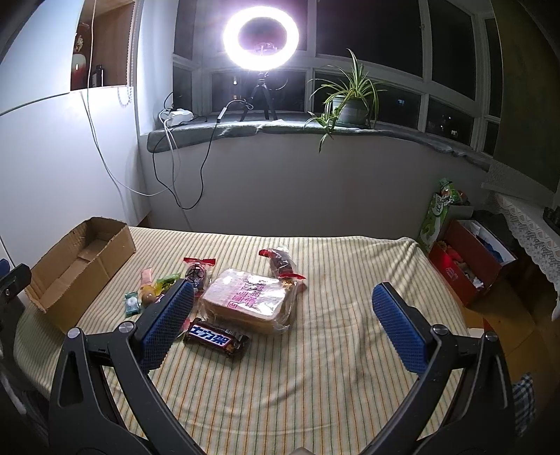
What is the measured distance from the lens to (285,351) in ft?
0.762

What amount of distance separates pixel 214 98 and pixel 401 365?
1629mm

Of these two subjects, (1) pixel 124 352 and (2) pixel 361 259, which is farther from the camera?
(2) pixel 361 259

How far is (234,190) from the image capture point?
2.472 feet

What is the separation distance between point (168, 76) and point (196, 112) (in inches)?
20.50

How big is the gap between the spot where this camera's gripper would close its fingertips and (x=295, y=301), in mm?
195

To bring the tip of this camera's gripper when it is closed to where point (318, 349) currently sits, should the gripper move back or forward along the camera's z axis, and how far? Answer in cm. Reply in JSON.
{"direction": "forward", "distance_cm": 10.4}

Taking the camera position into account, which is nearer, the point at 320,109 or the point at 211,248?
the point at 211,248

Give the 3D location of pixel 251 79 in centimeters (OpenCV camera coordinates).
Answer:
(-20.1, -97.0, 123.4)

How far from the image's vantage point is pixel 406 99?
1225mm

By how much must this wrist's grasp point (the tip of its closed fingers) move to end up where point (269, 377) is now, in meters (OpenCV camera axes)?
(-0.015, 0.142, 0.071)

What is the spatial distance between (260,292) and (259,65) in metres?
0.758

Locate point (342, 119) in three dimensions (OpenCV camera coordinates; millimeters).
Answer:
(216, -359, 679)

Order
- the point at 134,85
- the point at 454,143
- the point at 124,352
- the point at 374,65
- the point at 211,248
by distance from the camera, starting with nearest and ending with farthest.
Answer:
1. the point at 124,352
2. the point at 211,248
3. the point at 134,85
4. the point at 374,65
5. the point at 454,143

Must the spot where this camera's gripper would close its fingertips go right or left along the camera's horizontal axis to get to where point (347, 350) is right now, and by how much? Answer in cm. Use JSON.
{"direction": "right", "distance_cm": 8.2}

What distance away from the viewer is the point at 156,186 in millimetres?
739

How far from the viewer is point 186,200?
30.35 inches

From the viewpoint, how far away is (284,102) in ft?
4.293

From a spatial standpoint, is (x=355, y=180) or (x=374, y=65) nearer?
(x=355, y=180)

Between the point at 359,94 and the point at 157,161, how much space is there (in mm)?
757

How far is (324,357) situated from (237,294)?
5.44 inches

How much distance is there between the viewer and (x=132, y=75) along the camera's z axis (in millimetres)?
506

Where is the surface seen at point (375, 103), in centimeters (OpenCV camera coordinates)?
(32.6, -41.1, 62.0)

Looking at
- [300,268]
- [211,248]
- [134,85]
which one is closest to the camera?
[300,268]

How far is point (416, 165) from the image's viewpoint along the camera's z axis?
0.695m

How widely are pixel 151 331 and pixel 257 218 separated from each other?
74.9 cm

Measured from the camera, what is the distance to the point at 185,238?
0.430 m
